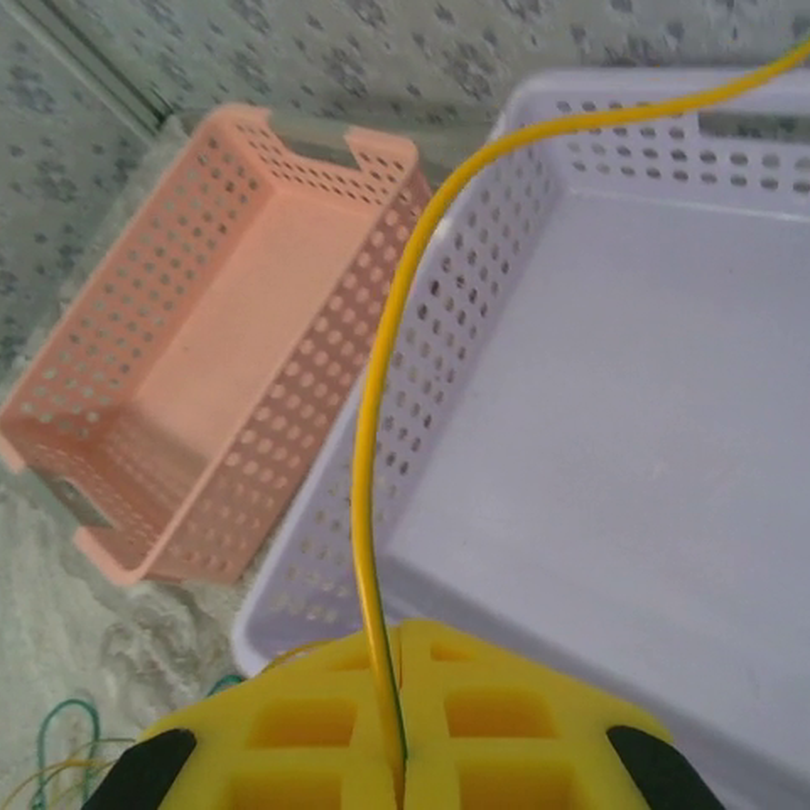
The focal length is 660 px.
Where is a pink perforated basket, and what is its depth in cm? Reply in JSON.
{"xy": [181, 397], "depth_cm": 50.0}
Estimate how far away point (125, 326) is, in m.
0.499
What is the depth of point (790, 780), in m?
0.255
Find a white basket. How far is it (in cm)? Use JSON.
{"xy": [653, 446], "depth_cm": 32.8}
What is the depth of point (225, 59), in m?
0.584
